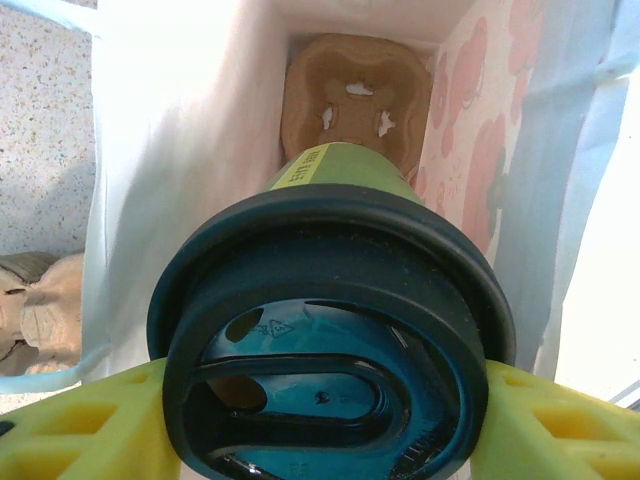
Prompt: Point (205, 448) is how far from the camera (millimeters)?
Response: The camera is 82 mm from point (205, 448).

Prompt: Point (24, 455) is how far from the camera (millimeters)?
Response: Maybe 58 mm.

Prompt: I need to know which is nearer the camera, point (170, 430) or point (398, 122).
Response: Point (170, 430).

